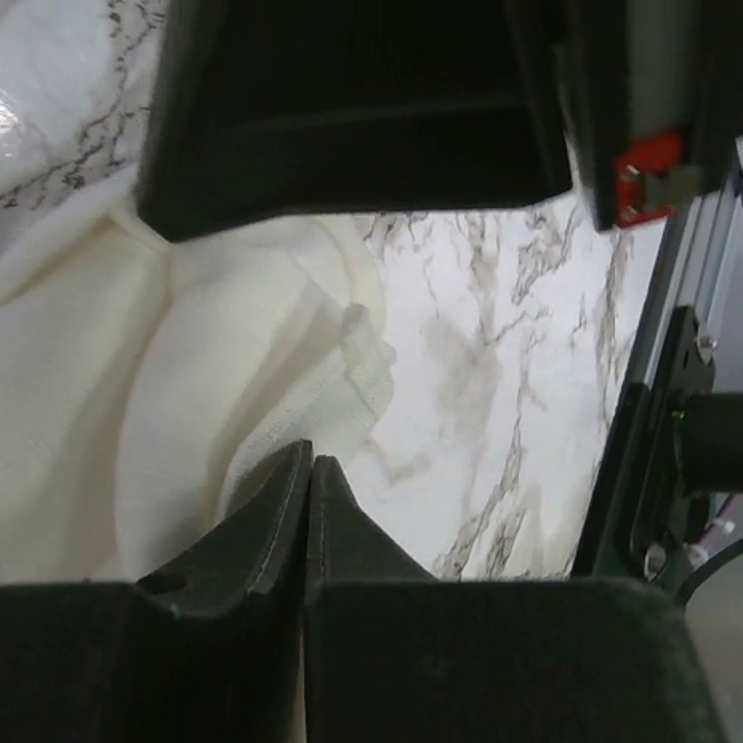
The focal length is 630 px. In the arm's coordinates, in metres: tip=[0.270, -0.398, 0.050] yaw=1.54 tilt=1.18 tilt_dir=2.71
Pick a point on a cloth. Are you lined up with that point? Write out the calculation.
Cloth: pixel (96, 401)
Going straight down, the gripper lands at: (237, 472)
Offset right in the picture ≈ -0.046 m
Offset up in the picture ≈ 0.014 m
Picture right, in the arm's axes = (cos(yaw), sin(yaw)) = (cos(1.54), sin(1.54)) = (0.031, 1.000)
Picture up, in the arm's axes = (-sin(yaw), cos(yaw)) = (-1.000, 0.031)
Move = offset right · picture right + offset up · picture up = -0.046 · (0.031, 1.000) + 0.014 · (-1.000, 0.031) = (-0.015, -0.046) m
Goal = tip + move = (0.270, -0.398) + (-0.015, -0.046) = (0.255, -0.444) m
Distance to move = √((-0.015)² + (-0.046)²) = 0.048 m
Lined up (within 0.02 m)? 0.048 ≥ 0.02, so no
